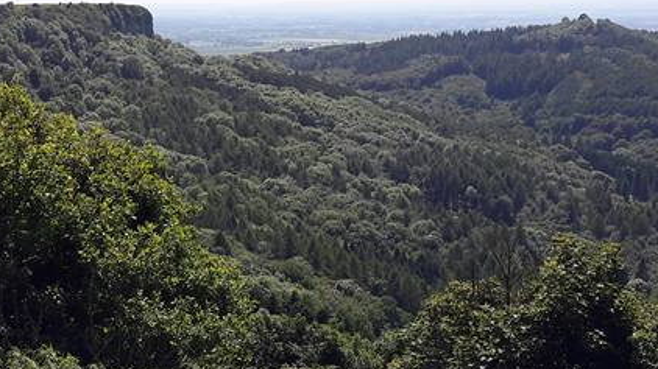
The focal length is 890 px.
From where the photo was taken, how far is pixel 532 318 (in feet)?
93.4

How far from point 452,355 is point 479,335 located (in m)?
1.16

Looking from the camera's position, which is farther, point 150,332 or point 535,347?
point 535,347

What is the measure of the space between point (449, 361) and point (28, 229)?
14523 millimetres

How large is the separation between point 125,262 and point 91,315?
1.51 meters

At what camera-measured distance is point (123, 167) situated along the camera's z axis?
24568mm

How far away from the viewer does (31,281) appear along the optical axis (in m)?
21.5

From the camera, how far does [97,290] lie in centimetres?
2127

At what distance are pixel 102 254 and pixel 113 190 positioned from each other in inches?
98.4

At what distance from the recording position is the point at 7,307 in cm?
2109

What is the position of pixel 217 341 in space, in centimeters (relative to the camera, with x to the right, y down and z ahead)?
(-287, 400, 2264)

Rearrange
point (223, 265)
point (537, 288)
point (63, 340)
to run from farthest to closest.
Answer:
point (537, 288)
point (223, 265)
point (63, 340)

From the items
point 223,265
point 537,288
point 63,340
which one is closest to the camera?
point 63,340

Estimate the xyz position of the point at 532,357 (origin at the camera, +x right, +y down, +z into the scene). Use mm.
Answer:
(5985, 5174, 28045)

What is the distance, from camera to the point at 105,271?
2128 centimetres

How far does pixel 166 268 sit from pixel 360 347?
37022 millimetres

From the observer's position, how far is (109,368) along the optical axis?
20.2 metres

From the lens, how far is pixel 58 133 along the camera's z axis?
24053 millimetres

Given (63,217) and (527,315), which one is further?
(527,315)

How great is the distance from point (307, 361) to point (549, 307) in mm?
24117

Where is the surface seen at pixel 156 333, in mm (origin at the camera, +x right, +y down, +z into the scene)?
(-4162, 3606, 21211)

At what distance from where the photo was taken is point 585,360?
28.2 m

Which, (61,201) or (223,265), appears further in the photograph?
(223,265)
